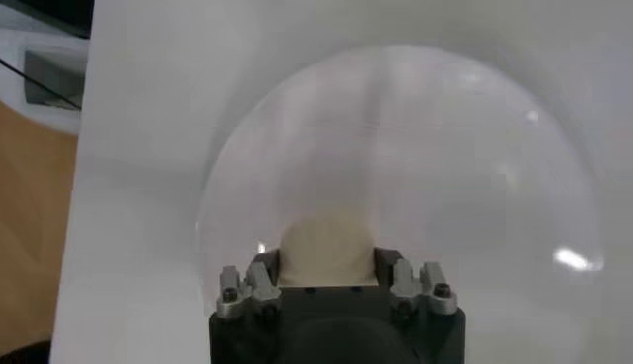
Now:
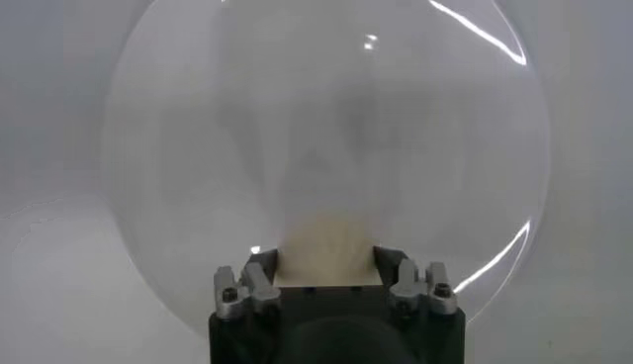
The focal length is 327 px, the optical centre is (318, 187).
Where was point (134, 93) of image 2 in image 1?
[230, 176]
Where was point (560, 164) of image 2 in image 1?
[598, 296]
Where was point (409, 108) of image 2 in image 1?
[472, 225]
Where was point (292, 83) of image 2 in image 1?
[371, 185]
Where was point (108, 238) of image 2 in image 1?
[178, 295]
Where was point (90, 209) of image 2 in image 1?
[166, 265]
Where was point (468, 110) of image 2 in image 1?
[524, 236]
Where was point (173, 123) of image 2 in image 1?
[259, 206]
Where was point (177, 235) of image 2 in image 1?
hidden
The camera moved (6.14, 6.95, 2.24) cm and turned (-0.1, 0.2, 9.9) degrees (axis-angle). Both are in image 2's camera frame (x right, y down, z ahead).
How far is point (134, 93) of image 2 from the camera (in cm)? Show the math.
Same point in image 1: (230, 176)
Lens distortion: small
With the camera's turn undone = (230, 176) rotated by (0.1, -0.2, -9.9) degrees = (228, 191)
Shift in y = 191 − 93 = 98 px
Pixels from centre = 191 − 187 = 4 px
Depth = (focal length × move down − pixels from centre × move ahead) ÷ shift = (327 × 6.95 − 4 × 2.24) ÷ 98 = (2272.65 − 8.96) ÷ 98 = 2263.69 ÷ 98 = 23.1 cm
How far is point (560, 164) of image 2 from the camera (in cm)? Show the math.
Same point in image 1: (598, 296)
Lens distortion: small
With the camera's turn undone = (598, 296) rotated by (0.1, -0.2, -9.9) degrees = (610, 246)
Shift in y = 246 − 164 = 82 px
Pixels from centre = 246 − 187 = 59 px
Depth = (focal length × move down − pixels from centre × move ahead) ÷ shift = (327 × 6.95 − 59 × 2.24) ÷ 82 = (2272.65 − 132.16) ÷ 82 = 2140.49 ÷ 82 = 26.1 cm
